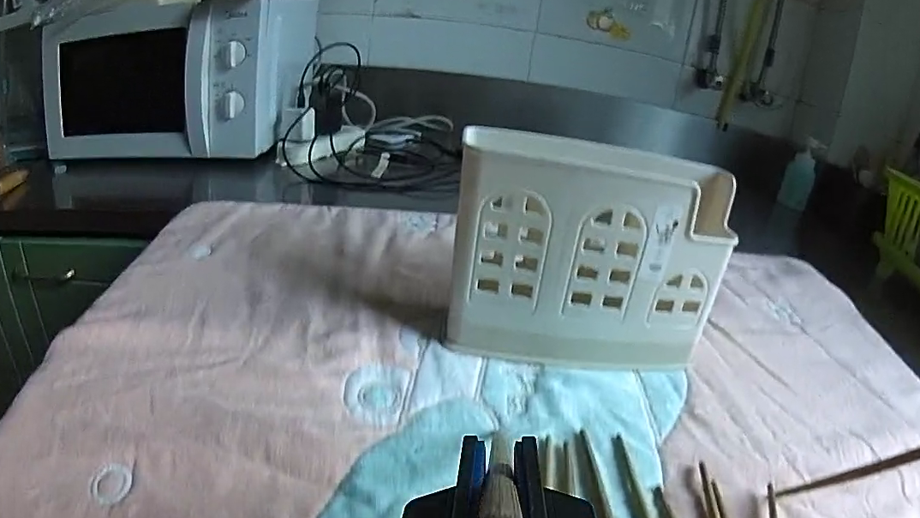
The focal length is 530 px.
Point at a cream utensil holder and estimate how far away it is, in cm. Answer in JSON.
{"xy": [588, 262], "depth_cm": 33.2}
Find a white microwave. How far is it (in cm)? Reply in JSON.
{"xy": [156, 78], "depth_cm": 60.0}
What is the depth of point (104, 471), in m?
0.22
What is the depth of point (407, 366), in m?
0.34
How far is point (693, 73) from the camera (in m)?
1.02
